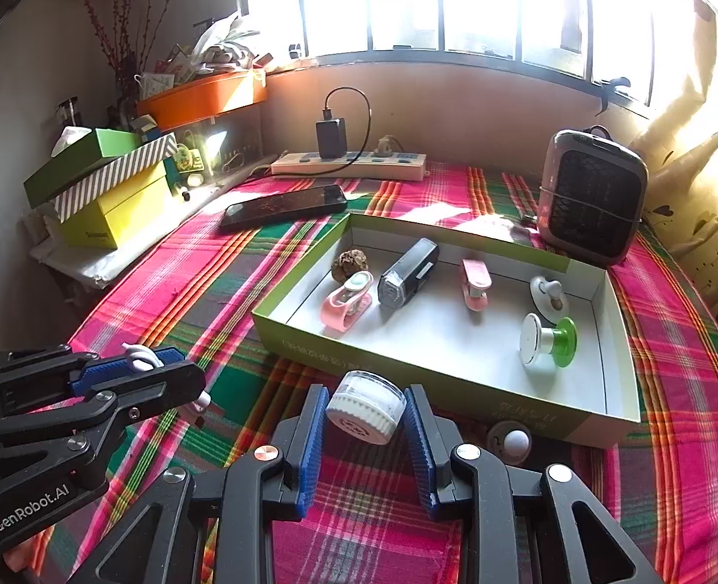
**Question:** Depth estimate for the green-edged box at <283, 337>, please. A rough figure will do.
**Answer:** roughly 178 millimetres

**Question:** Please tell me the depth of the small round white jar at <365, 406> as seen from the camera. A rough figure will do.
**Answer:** roughly 99 millimetres

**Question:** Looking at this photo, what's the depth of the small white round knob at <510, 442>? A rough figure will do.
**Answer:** roughly 116 millimetres

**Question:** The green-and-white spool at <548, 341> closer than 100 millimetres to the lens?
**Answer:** no

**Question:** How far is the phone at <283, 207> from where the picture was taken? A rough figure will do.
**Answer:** roughly 357 millimetres

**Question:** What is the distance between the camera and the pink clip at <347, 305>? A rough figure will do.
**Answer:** roughly 200 millimetres

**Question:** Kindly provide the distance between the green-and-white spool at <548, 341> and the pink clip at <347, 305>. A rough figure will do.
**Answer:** roughly 131 millimetres

